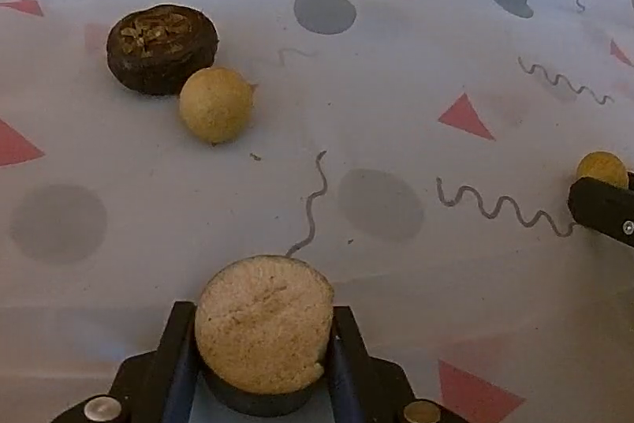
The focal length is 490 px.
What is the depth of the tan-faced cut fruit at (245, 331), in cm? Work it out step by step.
True size ~ 2.9 cm
Edges: (195, 323), (327, 345)
Apparent size = sqrt((327 - 195)**2 + (345 - 323)**2) = 134 px
Distance = focal length * true size / apparent size = 490 * 2.9 / 134 = 10.6 cm
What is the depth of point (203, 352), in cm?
9.9
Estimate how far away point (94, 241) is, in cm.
13.4
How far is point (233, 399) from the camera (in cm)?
10.2
